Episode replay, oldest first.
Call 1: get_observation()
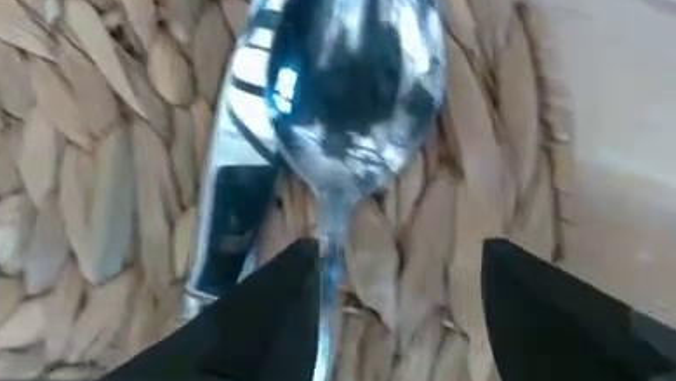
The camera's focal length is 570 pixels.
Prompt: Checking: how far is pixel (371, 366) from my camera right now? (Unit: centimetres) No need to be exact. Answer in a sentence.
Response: From the viewpoint of this photo, pixel (371, 366) is 14 cm away.

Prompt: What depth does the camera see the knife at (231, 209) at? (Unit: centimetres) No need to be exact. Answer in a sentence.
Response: The distance between the camera and the knife at (231, 209) comes out to 14 cm.

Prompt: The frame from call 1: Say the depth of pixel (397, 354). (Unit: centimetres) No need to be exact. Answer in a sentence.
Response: The z-distance from the camera to pixel (397, 354) is 14 cm.

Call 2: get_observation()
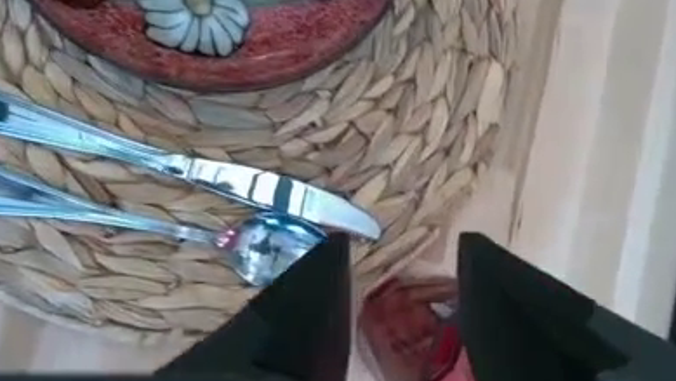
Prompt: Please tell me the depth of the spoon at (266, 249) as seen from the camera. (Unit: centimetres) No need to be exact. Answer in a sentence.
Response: From the lens, the spoon at (266, 249) is about 27 cm away.

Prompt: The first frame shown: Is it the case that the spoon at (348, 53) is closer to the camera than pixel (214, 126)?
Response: yes

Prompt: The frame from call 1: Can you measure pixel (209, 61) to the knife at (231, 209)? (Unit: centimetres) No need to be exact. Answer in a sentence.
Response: Pixel (209, 61) and the knife at (231, 209) are 4 cm apart.

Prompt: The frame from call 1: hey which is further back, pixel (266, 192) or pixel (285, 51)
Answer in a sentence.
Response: Of pixel (266, 192) and pixel (285, 51), the more distant from the viewpoint is pixel (266, 192).

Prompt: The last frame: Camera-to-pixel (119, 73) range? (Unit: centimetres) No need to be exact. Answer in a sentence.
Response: The range from the camera to pixel (119, 73) is 28 cm.

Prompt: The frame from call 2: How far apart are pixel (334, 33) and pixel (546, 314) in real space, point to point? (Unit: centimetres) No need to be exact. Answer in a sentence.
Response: Measured in 3D, the distance from pixel (334, 33) to pixel (546, 314) is 24 cm.

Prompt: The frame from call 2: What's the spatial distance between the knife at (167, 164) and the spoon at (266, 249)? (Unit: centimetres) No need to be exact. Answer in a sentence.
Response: The real-world distance between the knife at (167, 164) and the spoon at (266, 249) is approximately 7 cm.

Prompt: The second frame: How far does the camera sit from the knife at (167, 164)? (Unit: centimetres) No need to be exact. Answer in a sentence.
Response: Seen from the camera, the knife at (167, 164) lies at a depth of 28 cm.

